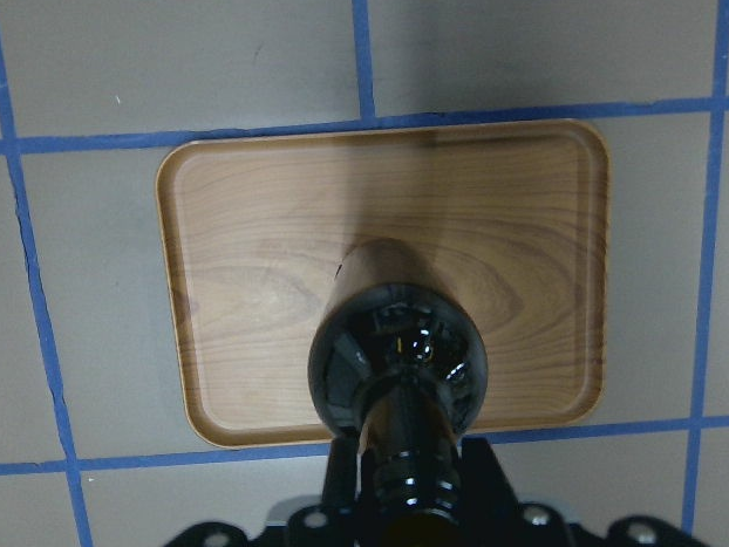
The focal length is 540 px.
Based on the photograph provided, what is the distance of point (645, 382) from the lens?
0.413 metres

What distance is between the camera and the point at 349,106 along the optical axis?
366 millimetres

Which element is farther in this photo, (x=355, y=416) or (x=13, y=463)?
(x=13, y=463)

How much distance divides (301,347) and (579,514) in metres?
0.264

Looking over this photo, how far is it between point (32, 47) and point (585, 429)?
0.478 m

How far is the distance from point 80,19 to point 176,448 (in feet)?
1.010

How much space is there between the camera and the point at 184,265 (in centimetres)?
38.4

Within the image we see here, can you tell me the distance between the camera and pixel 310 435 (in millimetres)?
415

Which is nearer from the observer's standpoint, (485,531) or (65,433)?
(485,531)

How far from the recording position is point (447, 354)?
0.668 feet

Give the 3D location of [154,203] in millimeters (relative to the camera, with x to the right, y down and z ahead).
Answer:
(-145, -49, 376)

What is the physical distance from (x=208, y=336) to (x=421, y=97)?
0.743 ft

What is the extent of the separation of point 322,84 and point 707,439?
0.400 m

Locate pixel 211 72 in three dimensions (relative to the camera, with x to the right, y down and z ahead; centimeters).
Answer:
(-10.1, -13.4, 36.0)

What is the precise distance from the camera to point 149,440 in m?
0.414

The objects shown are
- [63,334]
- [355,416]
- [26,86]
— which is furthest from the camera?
[63,334]

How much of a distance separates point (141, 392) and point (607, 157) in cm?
37.7

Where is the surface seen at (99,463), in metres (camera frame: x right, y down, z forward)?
(-0.204, 0.146, 0.417)

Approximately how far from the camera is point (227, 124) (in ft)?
1.204

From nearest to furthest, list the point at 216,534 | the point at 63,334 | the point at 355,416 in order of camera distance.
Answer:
the point at 216,534 → the point at 355,416 → the point at 63,334

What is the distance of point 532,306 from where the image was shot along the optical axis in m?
0.397

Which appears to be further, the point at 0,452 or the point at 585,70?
the point at 0,452

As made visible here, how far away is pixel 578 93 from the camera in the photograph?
0.368m
